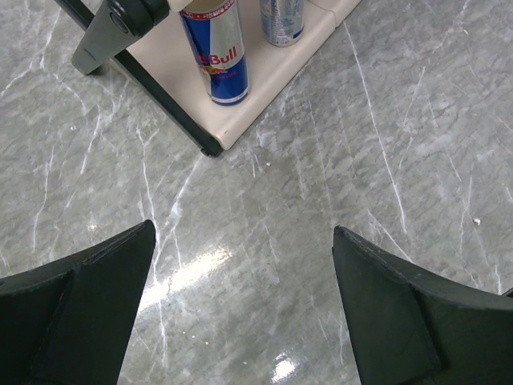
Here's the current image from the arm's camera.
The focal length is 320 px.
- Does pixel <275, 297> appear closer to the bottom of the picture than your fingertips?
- Yes.
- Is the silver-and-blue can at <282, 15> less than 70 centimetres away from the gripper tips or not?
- yes
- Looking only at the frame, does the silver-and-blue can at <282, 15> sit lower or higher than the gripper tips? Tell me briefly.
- In the frame, the silver-and-blue can at <282, 15> appears higher than the gripper tips.
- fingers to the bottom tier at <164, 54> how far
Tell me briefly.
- It's 33.6 centimetres.
